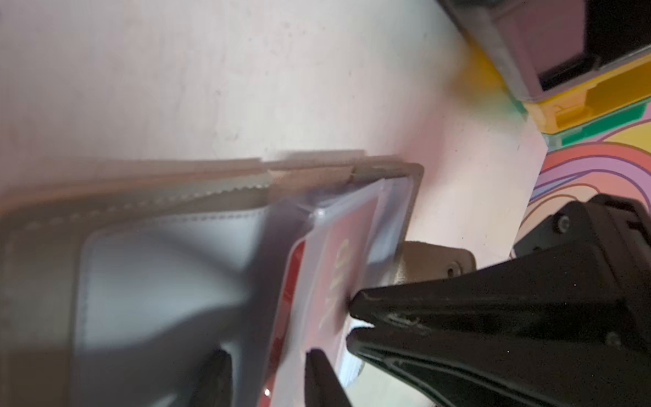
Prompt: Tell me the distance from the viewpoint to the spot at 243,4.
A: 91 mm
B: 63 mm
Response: B: 63 mm

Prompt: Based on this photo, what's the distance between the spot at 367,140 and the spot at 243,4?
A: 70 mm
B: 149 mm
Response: A: 70 mm

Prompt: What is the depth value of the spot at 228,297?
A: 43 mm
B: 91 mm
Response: B: 91 mm

